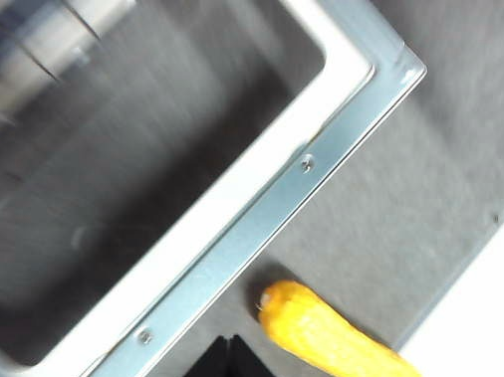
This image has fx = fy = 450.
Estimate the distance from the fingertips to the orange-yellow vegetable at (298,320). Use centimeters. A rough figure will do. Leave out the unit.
15
